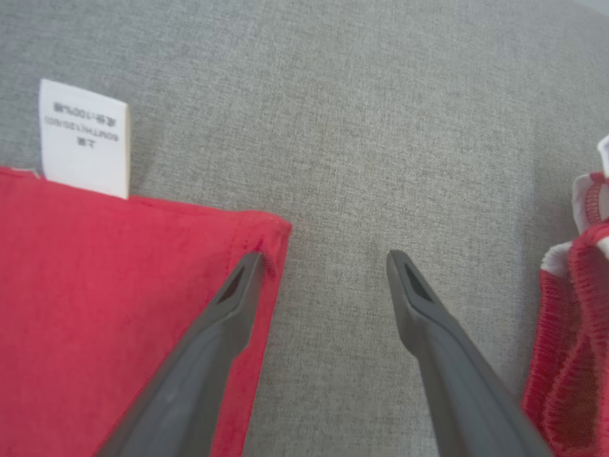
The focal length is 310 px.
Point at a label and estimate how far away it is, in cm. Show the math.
Pixel: (84, 136)
Opposite edges: (40, 139), (129, 139)
Size in pixels = 129 - 40 = 89 px
Real size ≈ 2.8 cm
Distance from the camera = focal length × real size / size in pixels = 310 × 2.8 / 89 = 9.8 cm
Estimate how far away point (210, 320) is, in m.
0.080
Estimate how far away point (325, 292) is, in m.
0.123
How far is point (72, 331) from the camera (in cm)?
10.6
